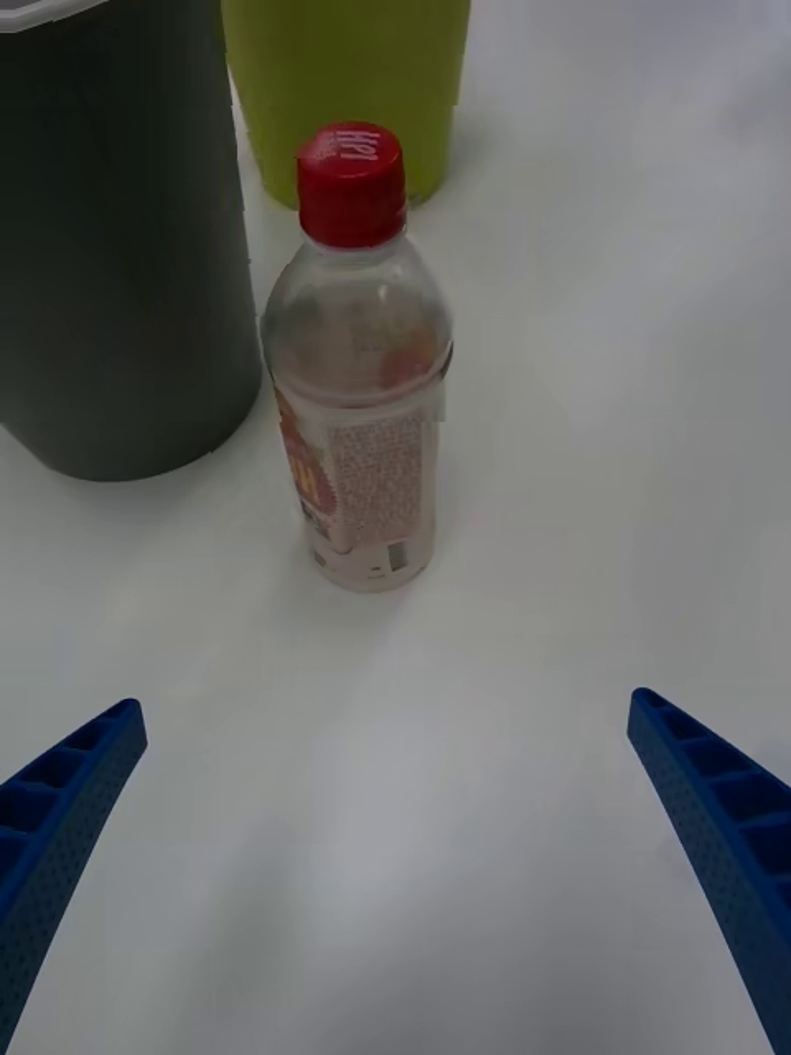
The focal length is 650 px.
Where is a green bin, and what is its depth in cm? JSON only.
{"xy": [345, 76], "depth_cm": 41.0}
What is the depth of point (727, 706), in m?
0.307
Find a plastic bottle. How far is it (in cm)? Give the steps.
Pixel: (358, 366)
Edge pixels: (264, 357), (450, 357)
Size in the image = 450 - 264 = 186 px
Real size ≈ 6.5 cm
Distance = focal length · real size / size in the image = 650 · 6.5 / 186 = 22.7 cm
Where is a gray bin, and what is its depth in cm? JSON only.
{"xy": [107, 248], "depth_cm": 25.4}
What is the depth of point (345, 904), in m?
0.265
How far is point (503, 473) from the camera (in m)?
0.379
